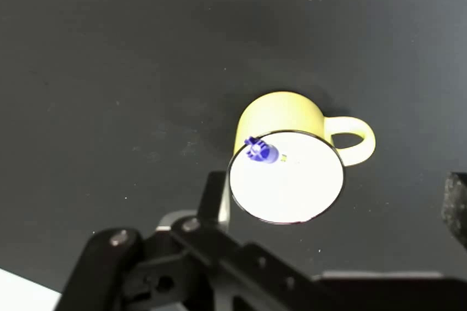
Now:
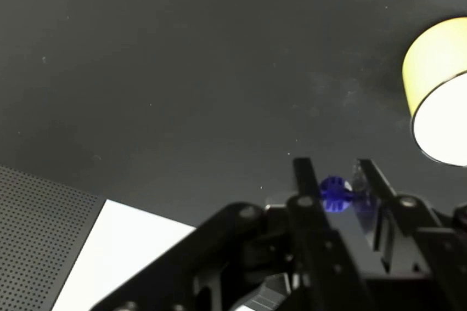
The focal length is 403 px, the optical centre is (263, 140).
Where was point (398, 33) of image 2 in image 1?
[236, 95]
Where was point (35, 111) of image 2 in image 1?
out of view
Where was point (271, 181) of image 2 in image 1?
[104, 226]
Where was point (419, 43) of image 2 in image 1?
[251, 106]
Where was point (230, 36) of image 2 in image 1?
[75, 65]
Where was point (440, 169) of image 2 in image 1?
[270, 231]
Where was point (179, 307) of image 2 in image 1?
on the gripper
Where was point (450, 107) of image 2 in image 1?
[261, 163]
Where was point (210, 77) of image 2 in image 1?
[48, 102]
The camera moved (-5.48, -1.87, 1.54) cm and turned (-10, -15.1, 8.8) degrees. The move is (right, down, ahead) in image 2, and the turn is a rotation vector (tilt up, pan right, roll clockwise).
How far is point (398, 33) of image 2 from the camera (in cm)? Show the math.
Same point in image 1: (236, 95)
Lens distortion: small
Corrected for the turn = (236, 95) rotated by (10, 15.1, -8.8) degrees = (331, 17)
Disparity in x = 331 − 398 = -67 px
Pixels from centre = 331 − 263 = 68 px
Depth = (focal length × move right − pixels from centre × move ahead) / disparity = (403 × (-5.48) − 68 × 1.54) / (-67) = (-2208.44 − 104.72) / (-67) = -2313.16 / (-67) = 34.5 cm
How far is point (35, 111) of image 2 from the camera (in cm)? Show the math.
Same point in image 1: out of view, so can't triangulate
Estimated depth ≈ 46.0 cm
